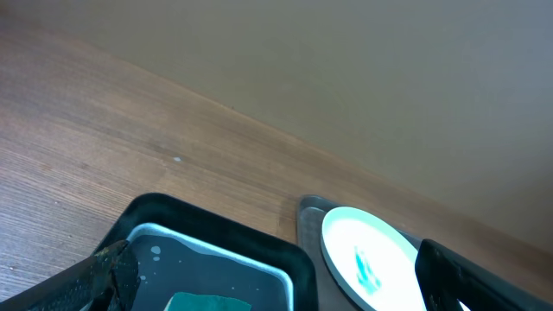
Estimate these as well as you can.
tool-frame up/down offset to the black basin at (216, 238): 13.0 cm down
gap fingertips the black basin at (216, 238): 20.8 cm
